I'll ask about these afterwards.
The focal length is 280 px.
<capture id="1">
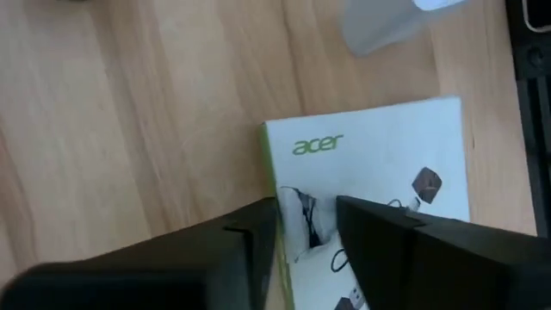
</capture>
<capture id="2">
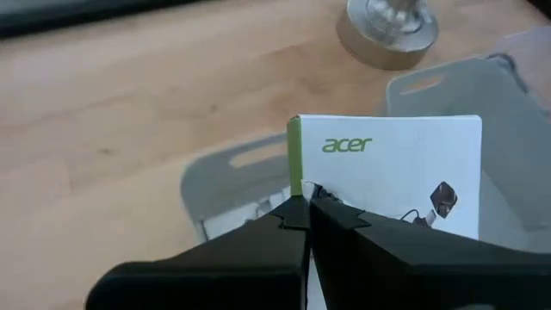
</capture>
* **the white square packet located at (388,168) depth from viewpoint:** 12.2 centimeters
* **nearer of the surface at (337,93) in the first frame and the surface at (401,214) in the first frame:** the surface at (401,214) in the first frame
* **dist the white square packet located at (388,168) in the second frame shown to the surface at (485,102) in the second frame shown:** 25.2 centimeters
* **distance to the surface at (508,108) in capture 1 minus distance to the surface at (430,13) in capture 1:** 5.4 centimeters
